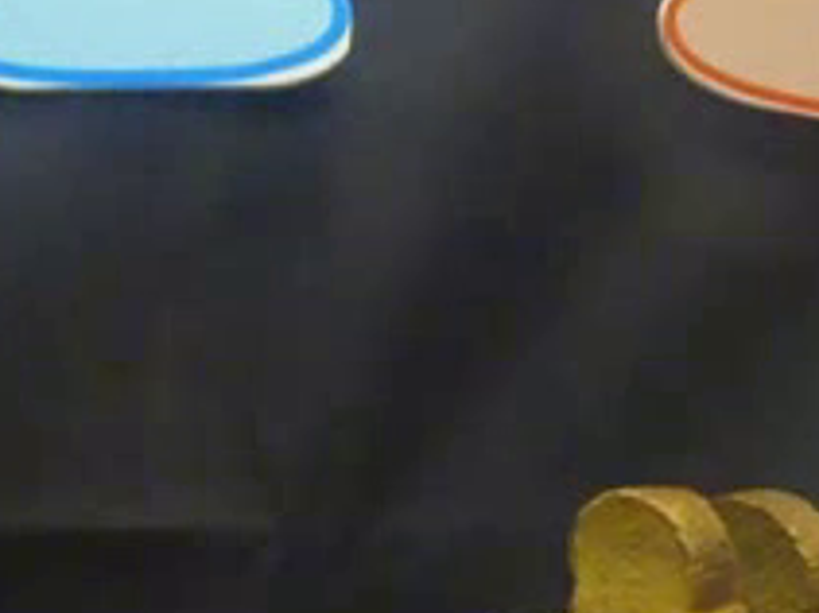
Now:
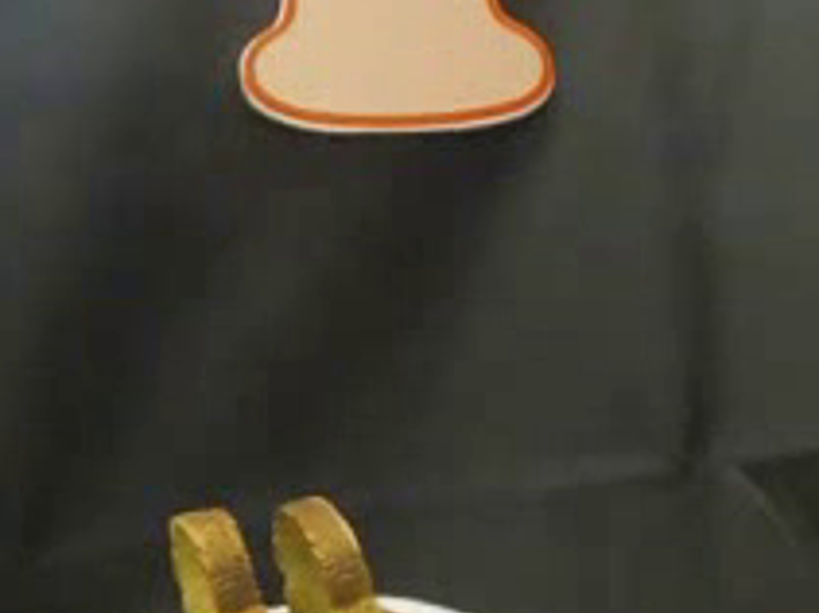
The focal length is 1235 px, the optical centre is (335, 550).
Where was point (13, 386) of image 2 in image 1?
[379, 320]
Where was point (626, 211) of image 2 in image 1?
out of view
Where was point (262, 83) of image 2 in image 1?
[678, 33]
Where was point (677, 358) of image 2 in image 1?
out of view
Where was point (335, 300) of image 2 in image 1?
[734, 282]
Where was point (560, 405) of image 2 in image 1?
out of view
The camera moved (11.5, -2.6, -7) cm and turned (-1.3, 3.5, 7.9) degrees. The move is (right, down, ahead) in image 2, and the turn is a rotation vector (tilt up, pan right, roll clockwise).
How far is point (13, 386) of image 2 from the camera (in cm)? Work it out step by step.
Same point in image 1: (379, 320)
Lens distortion: too large to triangulate
Estimated depth ≈ 51.8 cm
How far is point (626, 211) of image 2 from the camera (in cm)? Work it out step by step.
Same point in image 1: out of view, so can't triangulate
Estimated depth ≈ 58.1 cm
